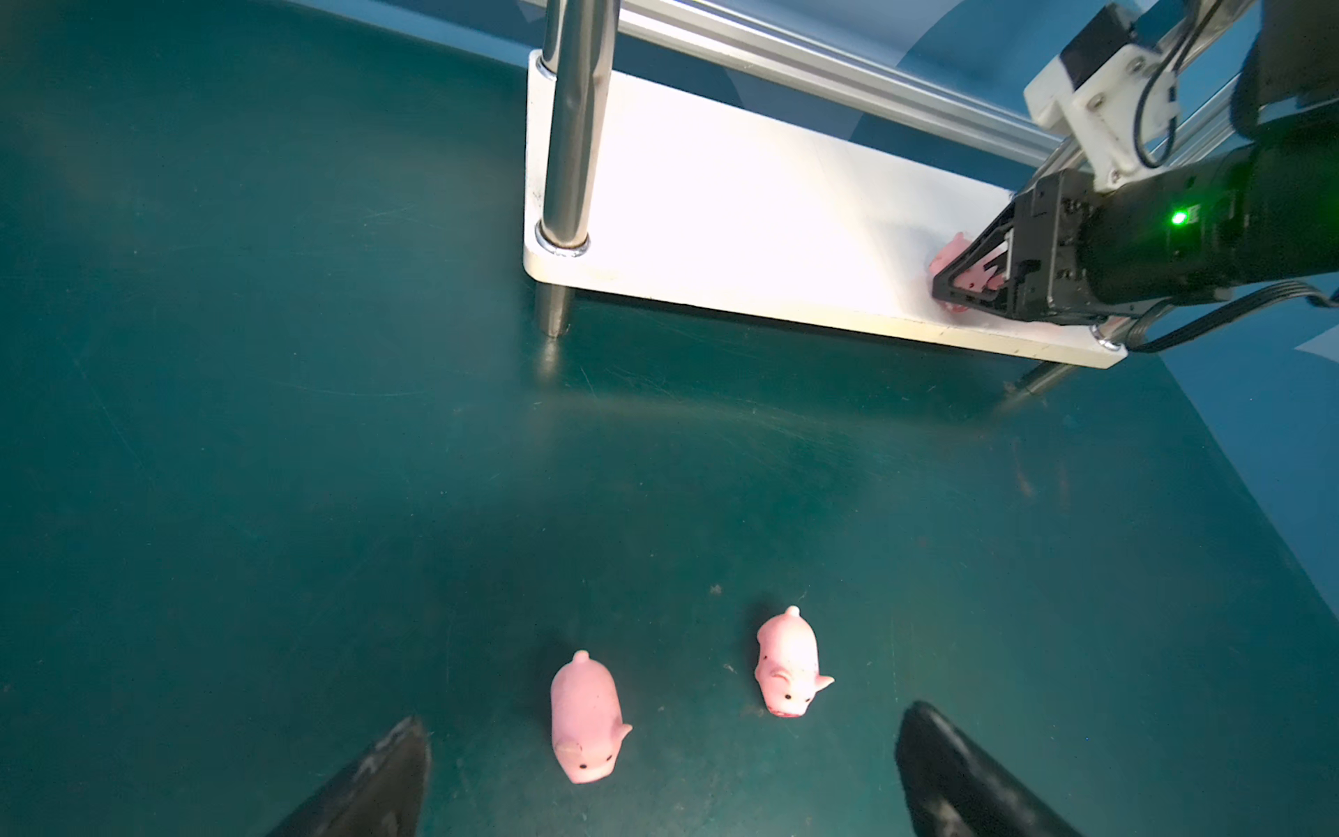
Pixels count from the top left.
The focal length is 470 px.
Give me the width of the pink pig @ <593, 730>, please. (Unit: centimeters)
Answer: roughly 2.9 cm
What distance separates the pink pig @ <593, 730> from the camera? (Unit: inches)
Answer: roughly 7.8 in
